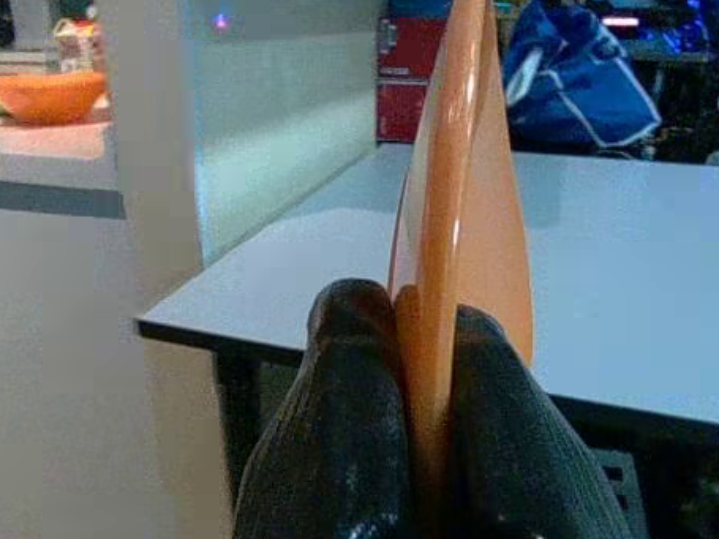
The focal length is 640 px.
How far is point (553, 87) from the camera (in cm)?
105.5
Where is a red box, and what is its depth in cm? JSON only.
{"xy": [400, 94], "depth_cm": 108.0}
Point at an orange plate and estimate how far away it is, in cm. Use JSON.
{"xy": [38, 100], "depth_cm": 84.7}
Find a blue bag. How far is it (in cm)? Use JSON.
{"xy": [575, 94], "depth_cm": 105.6}
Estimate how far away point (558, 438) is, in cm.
6.4
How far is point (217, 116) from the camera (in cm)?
63.2
